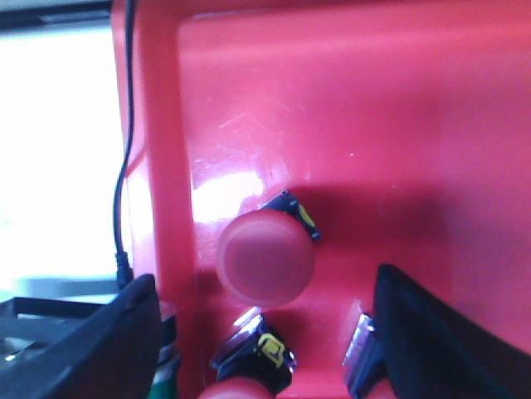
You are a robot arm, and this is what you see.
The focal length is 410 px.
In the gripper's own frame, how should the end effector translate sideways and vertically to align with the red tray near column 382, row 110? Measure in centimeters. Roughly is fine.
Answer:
6 cm right, 3 cm up
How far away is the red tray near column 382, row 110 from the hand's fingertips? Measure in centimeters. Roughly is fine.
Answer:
14 cm
